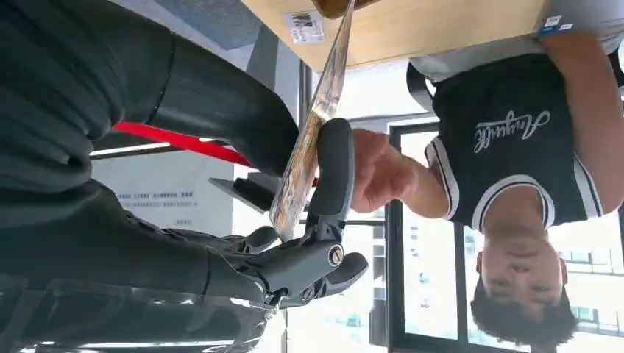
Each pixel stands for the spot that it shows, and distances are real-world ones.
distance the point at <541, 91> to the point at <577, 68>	6.0 cm
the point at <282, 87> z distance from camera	143.7 cm
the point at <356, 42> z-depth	55.7 cm
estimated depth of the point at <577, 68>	53.5 cm
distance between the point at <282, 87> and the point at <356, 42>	92.2 cm
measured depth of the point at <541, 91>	58.0 cm
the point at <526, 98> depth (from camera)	59.1 cm
